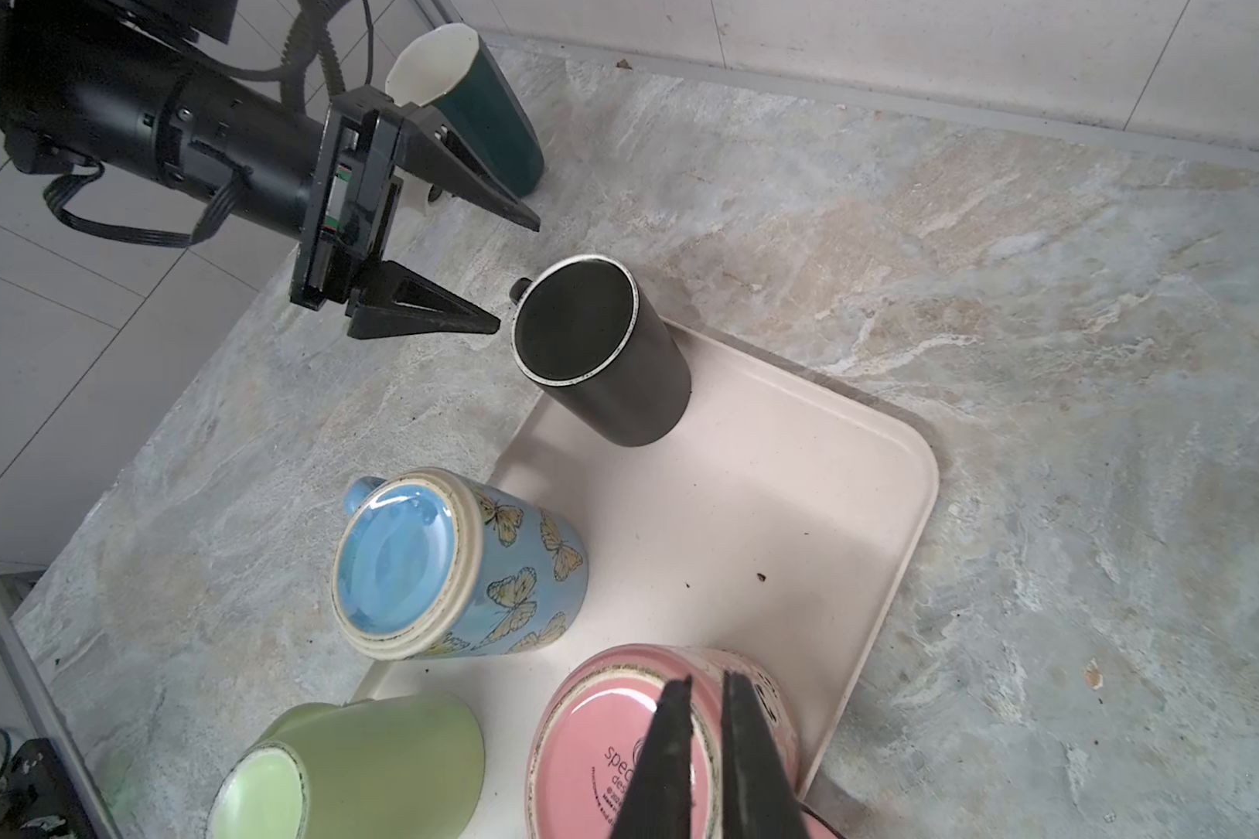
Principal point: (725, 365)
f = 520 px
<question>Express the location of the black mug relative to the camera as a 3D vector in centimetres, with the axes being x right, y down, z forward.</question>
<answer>(-4.7, -2.8, 27.5)</answer>
